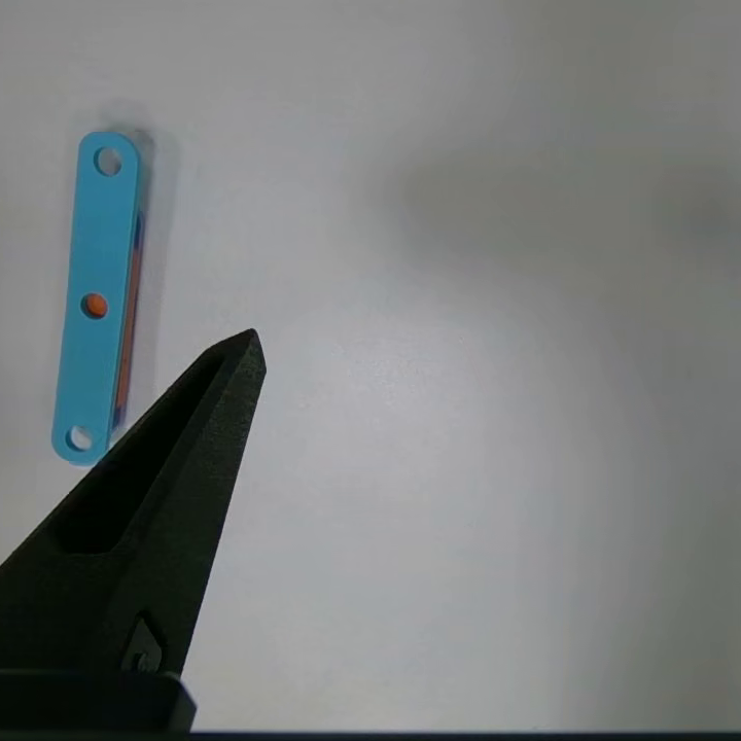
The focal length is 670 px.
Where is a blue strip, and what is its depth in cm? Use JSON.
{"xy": [105, 217], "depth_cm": 22.9}
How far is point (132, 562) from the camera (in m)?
0.07
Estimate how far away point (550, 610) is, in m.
0.28
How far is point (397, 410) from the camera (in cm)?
25.7
